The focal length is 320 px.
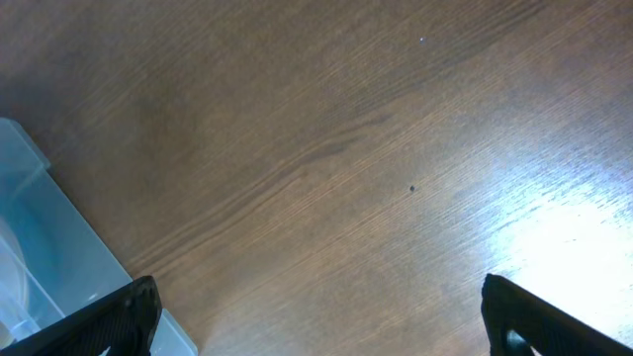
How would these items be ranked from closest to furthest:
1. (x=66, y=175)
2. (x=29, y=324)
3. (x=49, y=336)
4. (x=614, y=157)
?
(x=49, y=336) < (x=29, y=324) < (x=614, y=157) < (x=66, y=175)

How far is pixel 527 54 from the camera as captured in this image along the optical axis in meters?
0.29

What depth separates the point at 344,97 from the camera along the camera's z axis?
31.5 cm

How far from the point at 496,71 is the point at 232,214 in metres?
0.29

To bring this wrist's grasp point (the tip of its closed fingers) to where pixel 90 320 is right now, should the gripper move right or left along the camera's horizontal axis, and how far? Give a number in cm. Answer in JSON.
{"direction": "left", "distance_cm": 4.8}

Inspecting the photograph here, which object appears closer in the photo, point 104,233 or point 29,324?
point 29,324

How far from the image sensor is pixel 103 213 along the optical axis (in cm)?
35.8

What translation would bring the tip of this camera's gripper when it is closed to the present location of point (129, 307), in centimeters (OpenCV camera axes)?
(-4.6, -0.2, -1.5)

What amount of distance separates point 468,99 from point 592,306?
23.8 cm

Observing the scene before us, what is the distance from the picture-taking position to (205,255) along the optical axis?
0.35 metres

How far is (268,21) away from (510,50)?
0.756 feet

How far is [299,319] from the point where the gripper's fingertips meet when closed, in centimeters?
28.0

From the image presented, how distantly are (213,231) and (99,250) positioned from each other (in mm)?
138

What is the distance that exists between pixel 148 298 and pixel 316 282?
0.27 metres

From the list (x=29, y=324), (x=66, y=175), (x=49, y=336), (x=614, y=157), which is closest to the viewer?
(x=49, y=336)

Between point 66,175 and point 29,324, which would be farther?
point 66,175

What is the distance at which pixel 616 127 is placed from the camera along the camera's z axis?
292 mm

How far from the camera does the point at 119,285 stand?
364 mm

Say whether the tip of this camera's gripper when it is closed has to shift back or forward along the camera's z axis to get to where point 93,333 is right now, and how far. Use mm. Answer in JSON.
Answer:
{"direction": "back", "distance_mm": 26}

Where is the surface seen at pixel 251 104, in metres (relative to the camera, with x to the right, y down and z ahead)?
(-0.063, -0.074, 0.325)

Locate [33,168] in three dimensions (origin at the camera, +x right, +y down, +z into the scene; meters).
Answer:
(-0.316, -0.009, 0.358)

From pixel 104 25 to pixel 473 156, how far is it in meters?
0.40

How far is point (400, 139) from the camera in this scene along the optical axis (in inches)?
12.35

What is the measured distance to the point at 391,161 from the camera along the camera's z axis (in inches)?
12.48

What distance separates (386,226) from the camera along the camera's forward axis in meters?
0.33

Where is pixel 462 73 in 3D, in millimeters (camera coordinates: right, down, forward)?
(140, -97, 301)

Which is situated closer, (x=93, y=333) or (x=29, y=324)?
(x=93, y=333)
